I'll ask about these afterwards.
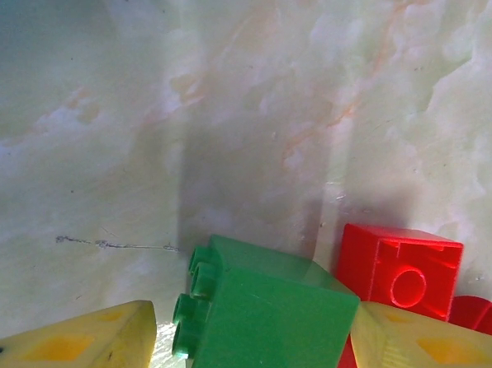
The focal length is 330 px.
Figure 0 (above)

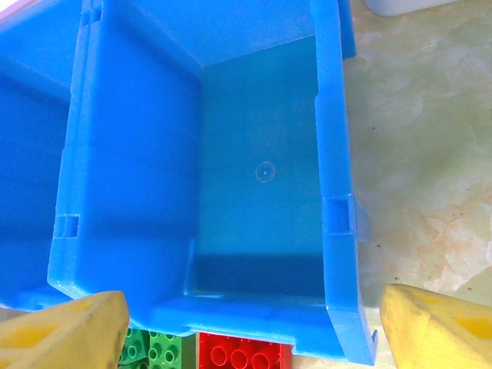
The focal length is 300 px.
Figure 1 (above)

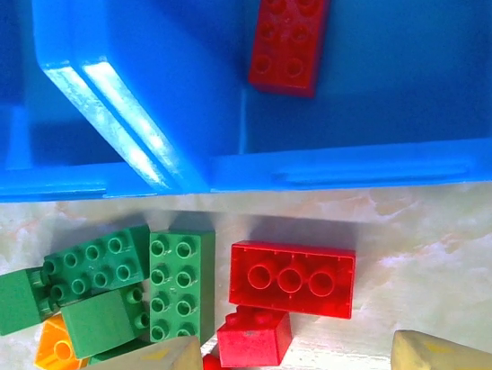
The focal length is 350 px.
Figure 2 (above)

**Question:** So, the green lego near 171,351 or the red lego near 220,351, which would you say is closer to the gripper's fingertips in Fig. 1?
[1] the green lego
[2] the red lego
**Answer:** [2]

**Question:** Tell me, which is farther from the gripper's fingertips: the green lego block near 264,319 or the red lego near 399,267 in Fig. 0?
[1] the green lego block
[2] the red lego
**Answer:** [2]

